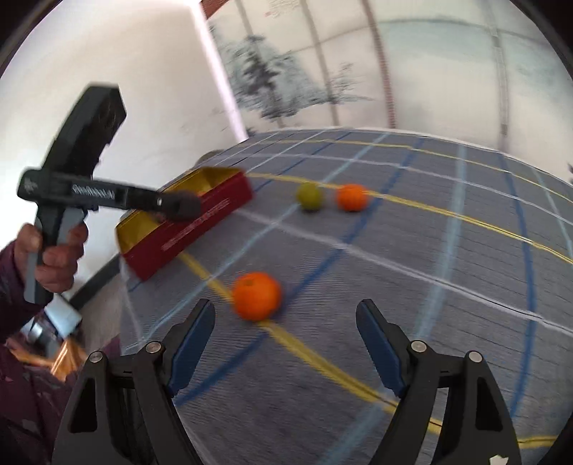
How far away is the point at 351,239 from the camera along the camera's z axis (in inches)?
8.76

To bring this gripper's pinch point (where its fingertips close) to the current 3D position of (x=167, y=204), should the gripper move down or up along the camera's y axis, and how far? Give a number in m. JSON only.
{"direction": "up", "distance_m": 0.069}

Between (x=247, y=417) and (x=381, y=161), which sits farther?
(x=381, y=161)

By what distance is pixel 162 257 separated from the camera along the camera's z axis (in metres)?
0.274

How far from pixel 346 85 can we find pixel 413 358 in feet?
4.005

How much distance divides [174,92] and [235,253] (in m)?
1.874

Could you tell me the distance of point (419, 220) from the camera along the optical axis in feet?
0.707

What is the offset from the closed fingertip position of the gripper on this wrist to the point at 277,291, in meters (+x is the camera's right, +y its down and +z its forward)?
(-0.007, 0.002, 0.045)

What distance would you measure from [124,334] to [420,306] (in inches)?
12.08

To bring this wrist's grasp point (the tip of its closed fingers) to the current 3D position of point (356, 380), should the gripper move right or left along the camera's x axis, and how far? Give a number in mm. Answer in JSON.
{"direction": "right", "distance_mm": 46}

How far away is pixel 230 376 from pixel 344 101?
1265 millimetres

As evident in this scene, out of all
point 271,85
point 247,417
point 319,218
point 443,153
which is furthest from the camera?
point 271,85

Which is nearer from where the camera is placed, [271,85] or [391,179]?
[391,179]

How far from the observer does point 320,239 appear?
0.769 feet

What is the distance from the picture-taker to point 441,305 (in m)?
0.137

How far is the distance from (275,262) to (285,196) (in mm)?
139

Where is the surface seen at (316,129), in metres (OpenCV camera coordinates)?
(0.105, -0.370, 0.645)

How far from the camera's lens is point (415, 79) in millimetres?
555

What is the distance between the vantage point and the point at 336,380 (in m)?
0.123

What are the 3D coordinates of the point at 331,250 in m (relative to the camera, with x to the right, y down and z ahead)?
(0.047, 0.007, 0.218)

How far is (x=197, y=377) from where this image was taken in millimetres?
145

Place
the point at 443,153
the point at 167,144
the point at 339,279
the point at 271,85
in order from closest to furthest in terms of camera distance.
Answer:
the point at 339,279, the point at 443,153, the point at 271,85, the point at 167,144

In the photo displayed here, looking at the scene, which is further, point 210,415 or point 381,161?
point 381,161

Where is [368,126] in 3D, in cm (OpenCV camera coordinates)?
(41.9, -58.4, 93.0)

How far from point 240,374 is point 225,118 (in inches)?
82.51

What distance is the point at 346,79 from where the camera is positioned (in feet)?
2.816

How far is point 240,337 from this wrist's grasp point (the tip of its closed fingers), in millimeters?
68
